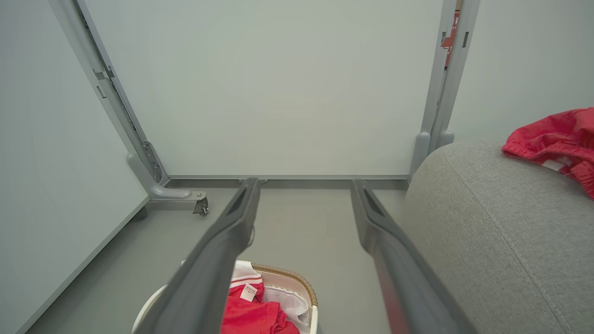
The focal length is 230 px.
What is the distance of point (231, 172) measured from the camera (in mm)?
879

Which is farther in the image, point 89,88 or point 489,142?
point 89,88

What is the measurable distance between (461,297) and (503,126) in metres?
0.609

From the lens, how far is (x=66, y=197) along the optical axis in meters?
0.558

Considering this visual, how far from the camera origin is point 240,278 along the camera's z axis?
18.26 inches

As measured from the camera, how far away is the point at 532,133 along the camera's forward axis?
1.086ft

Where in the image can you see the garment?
(552,138)

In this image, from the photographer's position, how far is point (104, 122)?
0.659 m

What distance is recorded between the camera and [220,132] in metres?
0.792

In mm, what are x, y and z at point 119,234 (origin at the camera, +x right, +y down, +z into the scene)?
(-630, 245, 796)

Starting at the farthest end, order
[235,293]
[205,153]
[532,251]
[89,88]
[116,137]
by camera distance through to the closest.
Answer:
[205,153]
[116,137]
[89,88]
[235,293]
[532,251]

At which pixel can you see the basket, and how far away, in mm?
(297, 275), 429 mm

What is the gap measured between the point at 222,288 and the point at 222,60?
71.2 cm

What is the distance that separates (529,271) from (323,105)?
1.884 ft

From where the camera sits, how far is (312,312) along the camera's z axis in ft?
1.209

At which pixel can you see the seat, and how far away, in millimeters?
(487, 231), 276 millimeters

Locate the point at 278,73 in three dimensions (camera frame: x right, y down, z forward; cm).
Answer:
(-5.1, -26.9, 66.0)

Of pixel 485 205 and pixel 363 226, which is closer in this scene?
pixel 363 226

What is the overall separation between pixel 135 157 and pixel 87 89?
0.232 meters

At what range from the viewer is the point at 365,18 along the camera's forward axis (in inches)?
22.03
